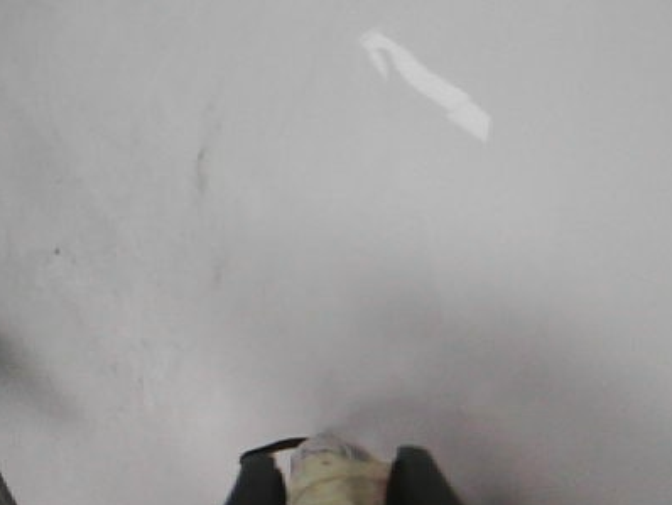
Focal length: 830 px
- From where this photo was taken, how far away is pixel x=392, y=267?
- 7.2 inches.
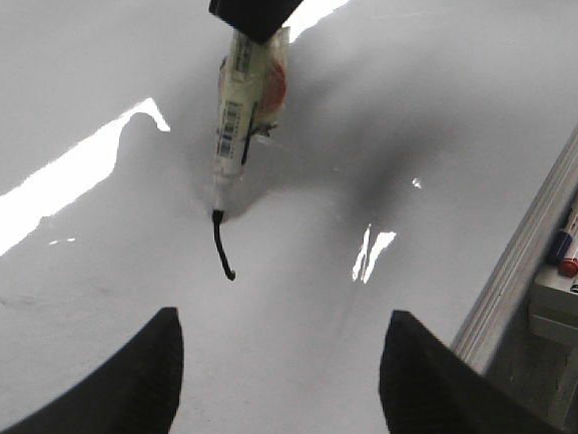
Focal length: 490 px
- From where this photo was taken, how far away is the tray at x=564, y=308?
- 16.9 inches.
